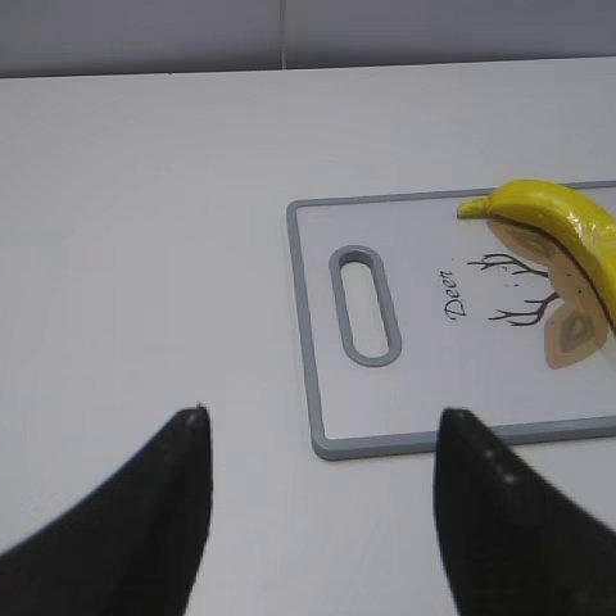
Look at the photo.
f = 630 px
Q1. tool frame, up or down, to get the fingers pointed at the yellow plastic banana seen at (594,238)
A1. Down.

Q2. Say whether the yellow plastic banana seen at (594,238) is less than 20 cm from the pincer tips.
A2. No.

